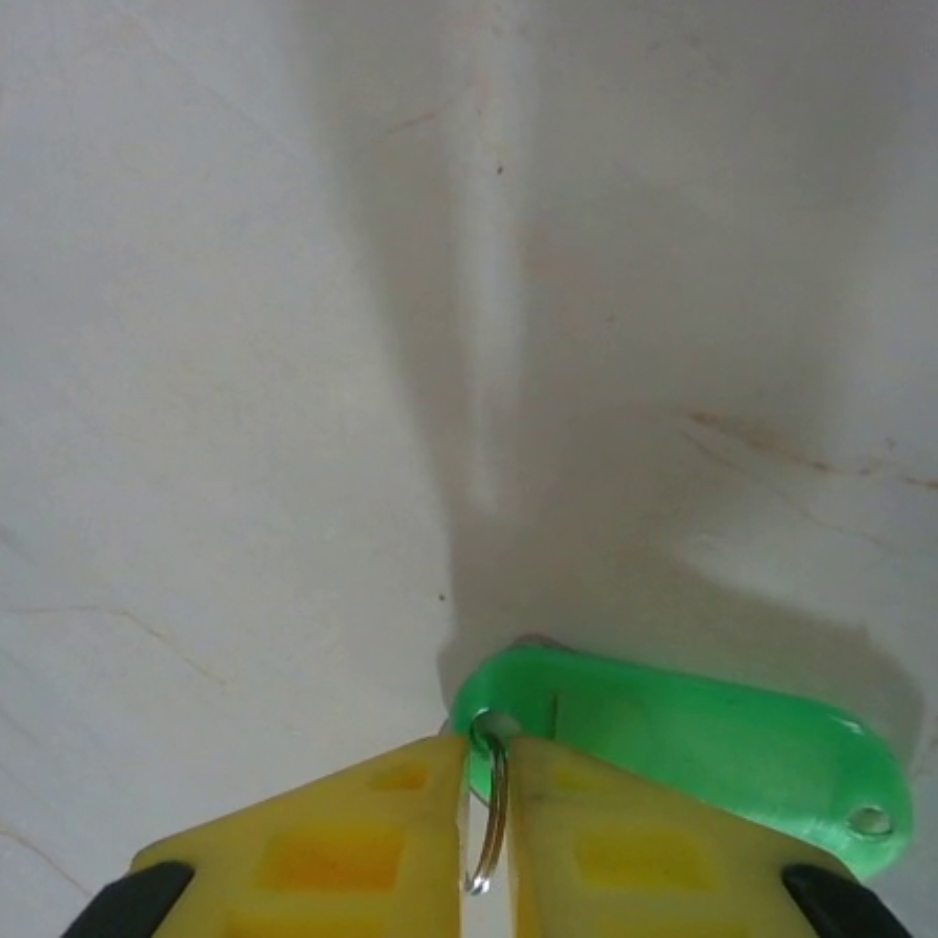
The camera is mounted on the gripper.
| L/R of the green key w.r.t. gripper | right |
